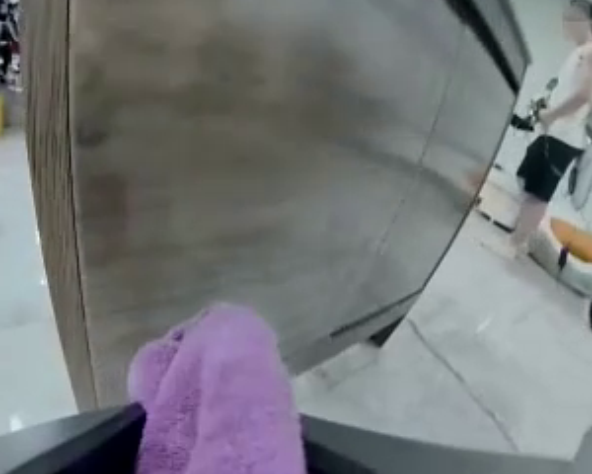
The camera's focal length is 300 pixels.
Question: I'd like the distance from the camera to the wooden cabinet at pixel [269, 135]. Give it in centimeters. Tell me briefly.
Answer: The camera sees the wooden cabinet at pixel [269, 135] at a depth of 18.9 cm.

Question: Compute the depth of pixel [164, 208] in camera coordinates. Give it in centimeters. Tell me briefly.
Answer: The camera sees pixel [164, 208] at a depth of 16.0 cm.

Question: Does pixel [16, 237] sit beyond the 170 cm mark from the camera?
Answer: no

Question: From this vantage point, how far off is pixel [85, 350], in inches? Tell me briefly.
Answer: Pixel [85, 350] lies at roughly 6.6 in from the camera.

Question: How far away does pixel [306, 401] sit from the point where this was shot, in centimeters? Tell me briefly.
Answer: In this image, the depth of pixel [306, 401] is roughly 62.7 cm.

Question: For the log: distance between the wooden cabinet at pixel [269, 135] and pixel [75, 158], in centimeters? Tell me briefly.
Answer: The distance of the wooden cabinet at pixel [269, 135] from pixel [75, 158] is about 11.7 cm.

